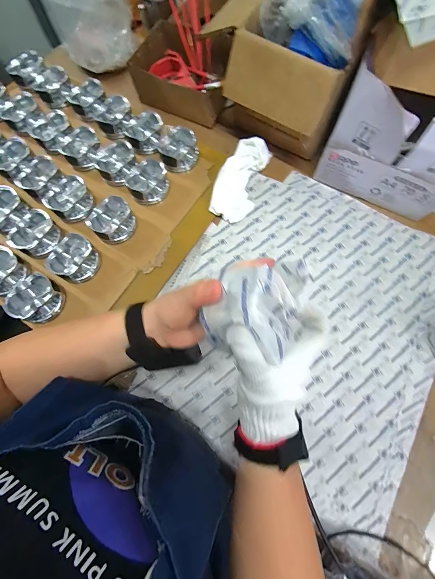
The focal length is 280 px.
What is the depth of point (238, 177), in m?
0.551
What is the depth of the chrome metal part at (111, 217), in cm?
53.7
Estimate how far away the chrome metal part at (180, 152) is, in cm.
59.2
